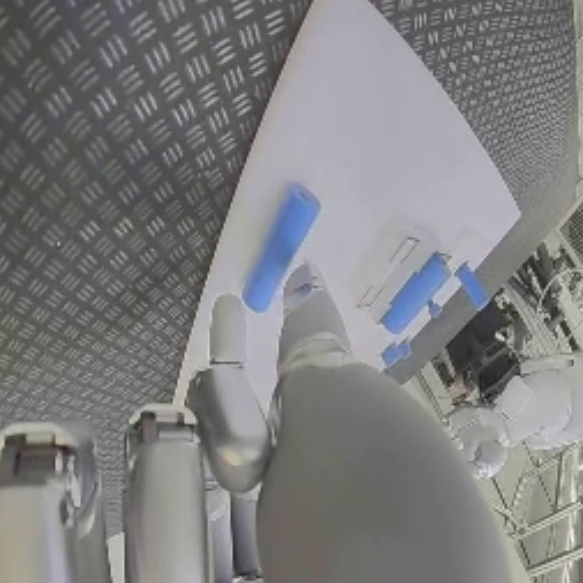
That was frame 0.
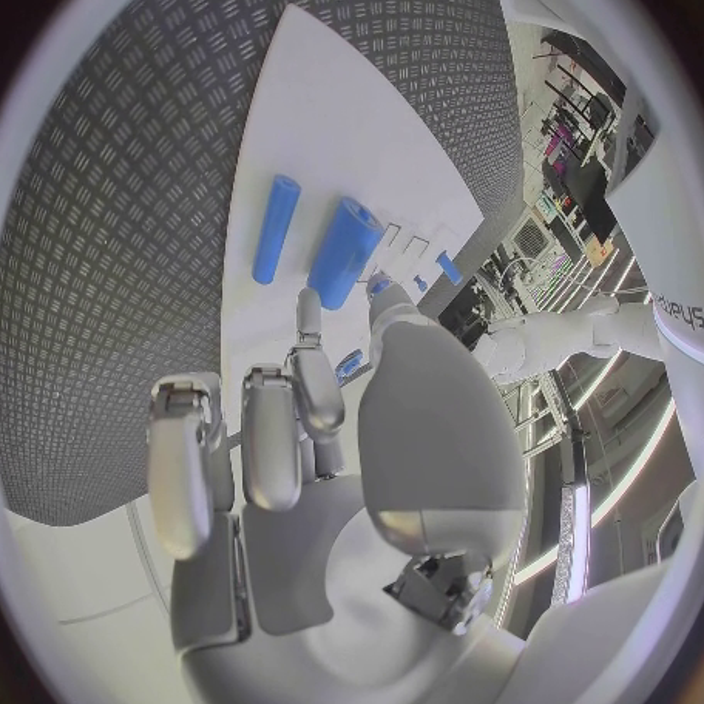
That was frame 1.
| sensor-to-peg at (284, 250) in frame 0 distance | 13.1 cm |
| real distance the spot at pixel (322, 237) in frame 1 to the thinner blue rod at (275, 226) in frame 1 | 5.3 cm |
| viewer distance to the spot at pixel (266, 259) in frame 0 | 13.6 cm |
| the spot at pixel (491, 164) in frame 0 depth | 22.1 cm |
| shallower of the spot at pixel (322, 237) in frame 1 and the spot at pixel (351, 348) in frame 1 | The spot at pixel (322, 237) in frame 1 |
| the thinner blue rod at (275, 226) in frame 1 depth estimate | 9.3 cm |
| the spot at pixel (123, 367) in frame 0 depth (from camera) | 14.7 cm |
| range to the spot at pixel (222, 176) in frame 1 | 7.4 cm |
